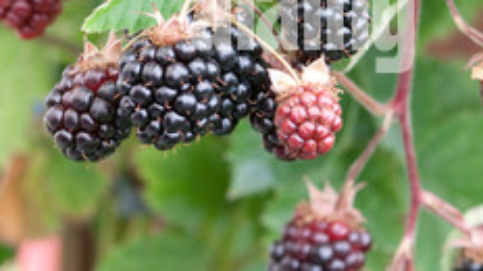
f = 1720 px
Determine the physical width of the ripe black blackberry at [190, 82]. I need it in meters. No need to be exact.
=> 0.02 meters
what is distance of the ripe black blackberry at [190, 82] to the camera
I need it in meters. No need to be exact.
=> 0.29 meters
